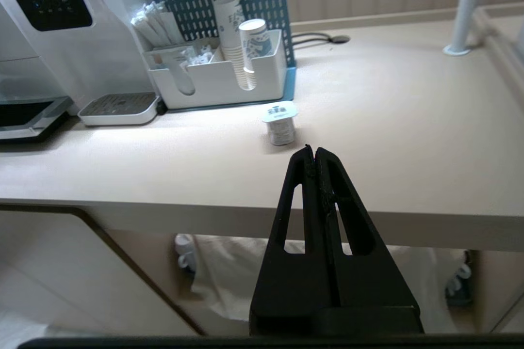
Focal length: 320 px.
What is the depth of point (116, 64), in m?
0.725
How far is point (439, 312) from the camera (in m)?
0.757
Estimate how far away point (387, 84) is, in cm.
68.5
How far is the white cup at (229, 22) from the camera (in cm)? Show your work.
Real size ≈ 6.0 cm
Endpoints: (216, 25), (244, 19)
Apparent size = √((244 − 216)² + (25 − 19)²) = 29 px
Depth = focal length × real size / apparent size = 320 × 6.0 / 29 = 66.2 cm
